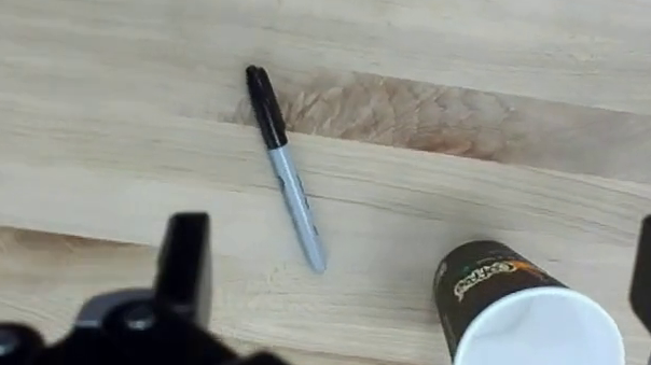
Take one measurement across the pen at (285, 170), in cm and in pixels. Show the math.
True size ≈ 13.5 cm
Opposite edges: (252, 66), (318, 272)
Size in pixels = sqrt((318 - 252)^2 + (272 - 66)^2) = 216 px
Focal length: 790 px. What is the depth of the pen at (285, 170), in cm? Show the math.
Depth = focal length * true size / size in pixels = 790 * 13.5 / 216 = 49.4 cm
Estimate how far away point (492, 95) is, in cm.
47.8
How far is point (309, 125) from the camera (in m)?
0.478
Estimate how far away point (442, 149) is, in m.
0.485
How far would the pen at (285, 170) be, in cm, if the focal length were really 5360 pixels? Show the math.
Depth = focal length * true size / size in pixels = 5360 * 13.5 / 216 = 335.0 cm
